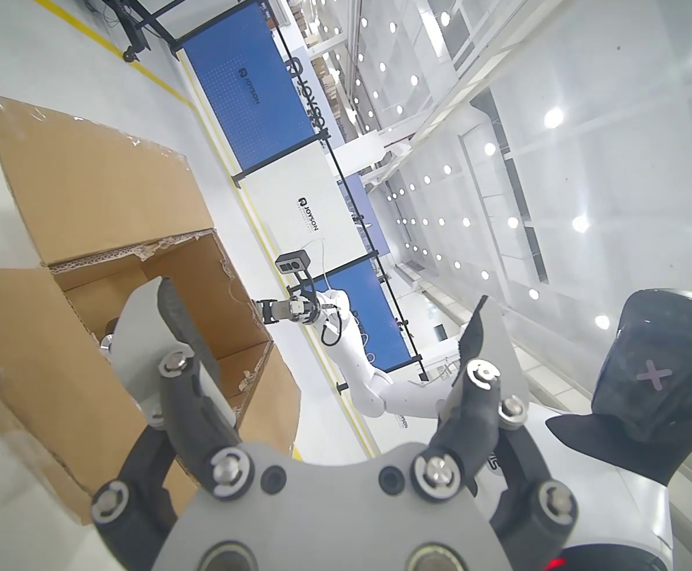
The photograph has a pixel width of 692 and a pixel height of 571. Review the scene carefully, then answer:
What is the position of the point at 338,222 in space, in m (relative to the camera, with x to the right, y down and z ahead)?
(-0.082, -0.702, 3.118)

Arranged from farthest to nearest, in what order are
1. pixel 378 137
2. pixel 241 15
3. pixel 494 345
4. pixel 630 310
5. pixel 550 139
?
pixel 378 137 → pixel 550 139 → pixel 241 15 → pixel 630 310 → pixel 494 345

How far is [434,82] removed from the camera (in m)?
5.064

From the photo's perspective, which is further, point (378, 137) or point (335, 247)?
point (378, 137)

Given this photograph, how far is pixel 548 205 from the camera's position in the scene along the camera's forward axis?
183.89 inches

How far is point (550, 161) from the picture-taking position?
4.341 m

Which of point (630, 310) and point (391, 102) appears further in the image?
point (391, 102)

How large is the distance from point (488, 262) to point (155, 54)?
6.865 meters

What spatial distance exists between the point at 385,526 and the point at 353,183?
5.736m

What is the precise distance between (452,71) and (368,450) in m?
6.310

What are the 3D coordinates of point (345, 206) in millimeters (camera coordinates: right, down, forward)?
(-4, -877, 3064)

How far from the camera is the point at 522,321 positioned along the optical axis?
6.127 meters

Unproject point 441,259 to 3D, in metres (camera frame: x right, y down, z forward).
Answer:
(2.568, -0.686, 7.535)

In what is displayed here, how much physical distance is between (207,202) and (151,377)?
2.528 meters

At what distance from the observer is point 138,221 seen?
0.276 m

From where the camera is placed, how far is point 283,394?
468mm

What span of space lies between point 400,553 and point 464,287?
802.2 cm

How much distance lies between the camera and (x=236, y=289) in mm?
478

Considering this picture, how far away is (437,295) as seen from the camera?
718.0cm

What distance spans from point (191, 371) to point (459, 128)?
6.794 metres

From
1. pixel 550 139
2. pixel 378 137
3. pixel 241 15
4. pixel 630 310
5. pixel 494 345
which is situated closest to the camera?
pixel 494 345

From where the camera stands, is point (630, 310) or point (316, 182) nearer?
point (630, 310)

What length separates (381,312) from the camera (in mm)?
3457
